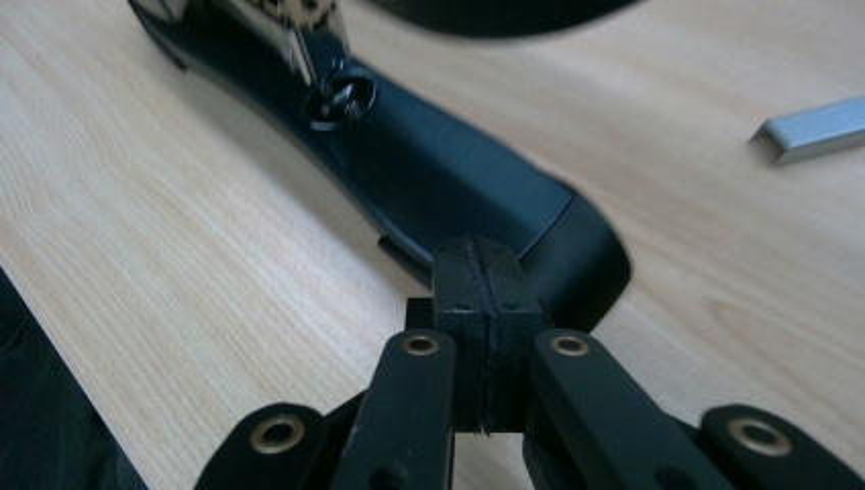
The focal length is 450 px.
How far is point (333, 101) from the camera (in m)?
0.152
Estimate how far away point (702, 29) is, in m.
0.179
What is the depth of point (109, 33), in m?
0.211
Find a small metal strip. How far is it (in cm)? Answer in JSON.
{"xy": [819, 131], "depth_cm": 13.8}
